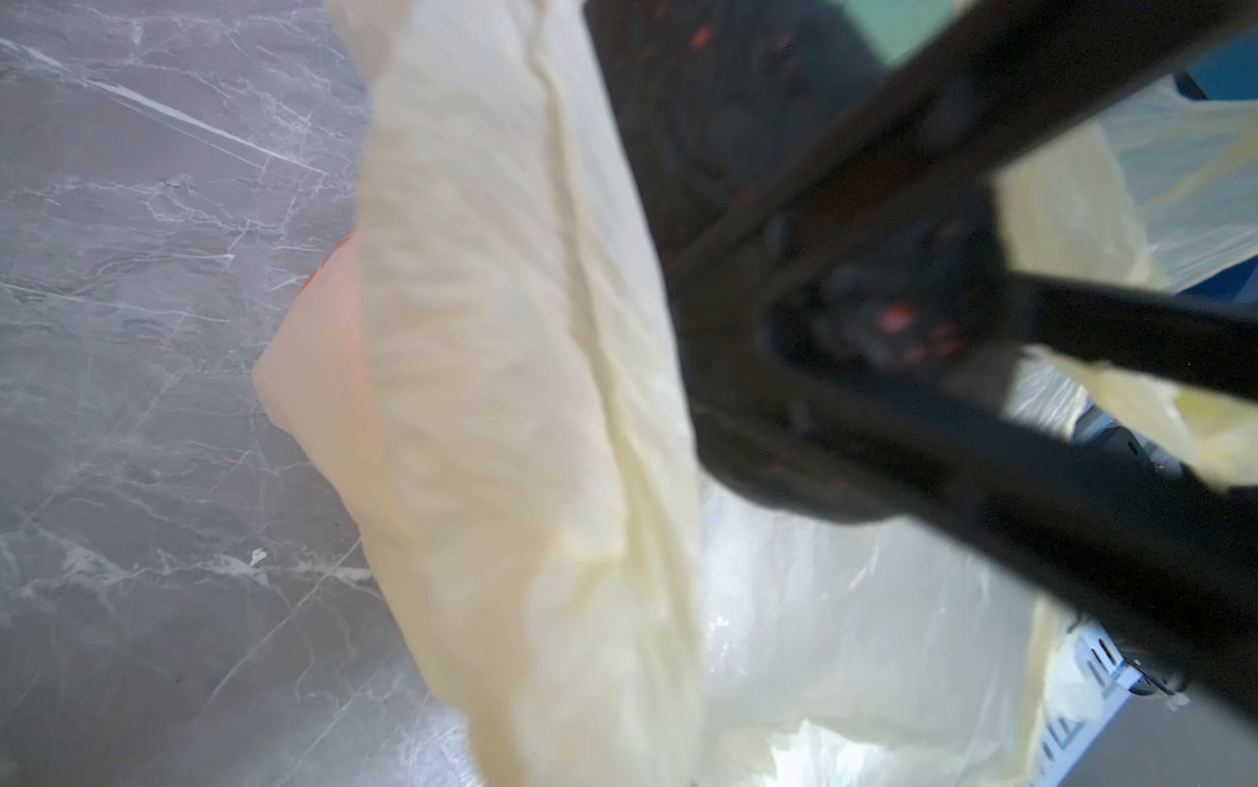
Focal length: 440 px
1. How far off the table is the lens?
25.9 cm
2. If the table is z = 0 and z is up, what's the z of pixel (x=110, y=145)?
0.0 cm
